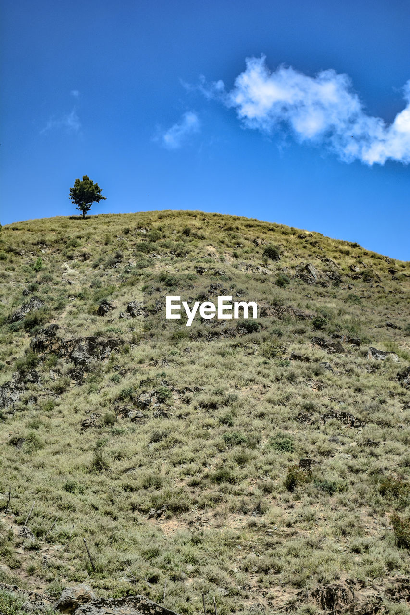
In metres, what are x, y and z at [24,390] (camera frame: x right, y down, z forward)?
(-9.64, 4.44, 19.86)

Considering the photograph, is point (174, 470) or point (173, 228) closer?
point (174, 470)

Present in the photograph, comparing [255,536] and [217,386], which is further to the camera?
[217,386]

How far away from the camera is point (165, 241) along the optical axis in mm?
41125

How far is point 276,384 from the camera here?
60.7ft

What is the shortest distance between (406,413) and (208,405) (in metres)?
8.53

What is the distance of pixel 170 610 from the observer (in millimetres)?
6984

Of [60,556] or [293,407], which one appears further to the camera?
[293,407]

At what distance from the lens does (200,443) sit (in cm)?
1441

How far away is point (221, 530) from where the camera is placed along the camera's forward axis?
10305 mm

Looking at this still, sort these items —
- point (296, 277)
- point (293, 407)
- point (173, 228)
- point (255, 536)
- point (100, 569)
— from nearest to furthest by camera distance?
point (100, 569) < point (255, 536) < point (293, 407) < point (296, 277) < point (173, 228)

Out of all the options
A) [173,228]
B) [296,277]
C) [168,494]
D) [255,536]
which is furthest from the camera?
[173,228]

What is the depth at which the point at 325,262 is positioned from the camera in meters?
42.9

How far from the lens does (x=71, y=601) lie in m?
6.99

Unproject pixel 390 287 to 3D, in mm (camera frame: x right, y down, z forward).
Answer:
(19866, -2187, 39750)

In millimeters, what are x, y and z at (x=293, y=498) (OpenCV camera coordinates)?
(2732, 5885, 11406)

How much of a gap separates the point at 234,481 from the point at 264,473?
1068mm

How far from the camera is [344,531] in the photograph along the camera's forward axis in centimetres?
977

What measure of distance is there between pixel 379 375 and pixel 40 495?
1653cm

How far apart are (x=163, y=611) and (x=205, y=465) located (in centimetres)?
643

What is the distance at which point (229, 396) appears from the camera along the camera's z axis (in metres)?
17.3

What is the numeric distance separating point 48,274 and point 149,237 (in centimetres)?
1214

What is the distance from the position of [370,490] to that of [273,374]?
27.9 feet
